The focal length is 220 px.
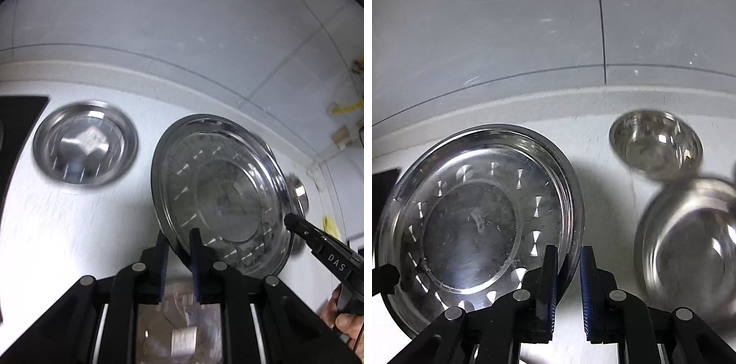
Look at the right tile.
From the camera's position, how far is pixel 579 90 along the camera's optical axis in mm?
336

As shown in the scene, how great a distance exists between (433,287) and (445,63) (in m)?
0.33

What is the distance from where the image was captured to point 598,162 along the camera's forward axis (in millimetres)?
295

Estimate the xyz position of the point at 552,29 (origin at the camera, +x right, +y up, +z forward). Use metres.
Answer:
(-0.005, 0.216, 0.259)

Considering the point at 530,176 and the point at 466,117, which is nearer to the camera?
the point at 530,176

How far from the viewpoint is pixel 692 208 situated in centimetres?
20.6

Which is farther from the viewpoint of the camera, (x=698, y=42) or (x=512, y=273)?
(x=698, y=42)

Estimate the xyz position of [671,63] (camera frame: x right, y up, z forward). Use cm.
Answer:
(18.5, 19.5, 28.1)

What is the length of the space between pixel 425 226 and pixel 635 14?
350mm

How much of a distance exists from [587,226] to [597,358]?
147 mm

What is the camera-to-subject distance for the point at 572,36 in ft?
0.88

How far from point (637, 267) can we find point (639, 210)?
0.07 metres

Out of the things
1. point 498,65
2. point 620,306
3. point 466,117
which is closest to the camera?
point 620,306

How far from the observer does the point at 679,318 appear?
5.7 cm

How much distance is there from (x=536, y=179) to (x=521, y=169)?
0.01m

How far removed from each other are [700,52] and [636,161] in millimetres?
225

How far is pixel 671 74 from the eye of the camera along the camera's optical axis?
0.30m

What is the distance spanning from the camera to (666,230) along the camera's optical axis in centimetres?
20.8

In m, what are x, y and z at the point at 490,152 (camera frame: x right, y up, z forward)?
(-0.050, 0.024, 0.171)

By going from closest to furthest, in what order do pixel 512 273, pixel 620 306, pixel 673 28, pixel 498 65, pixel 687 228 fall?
pixel 620 306, pixel 512 273, pixel 687 228, pixel 673 28, pixel 498 65

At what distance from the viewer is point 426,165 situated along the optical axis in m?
0.17

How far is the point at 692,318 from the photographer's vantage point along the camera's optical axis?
56mm
